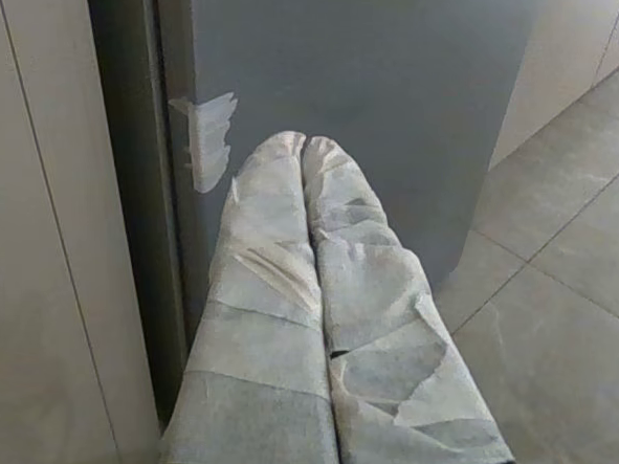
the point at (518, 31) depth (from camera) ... 1.02 meters
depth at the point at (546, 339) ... 1.33 meters
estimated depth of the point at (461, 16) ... 0.86 meters
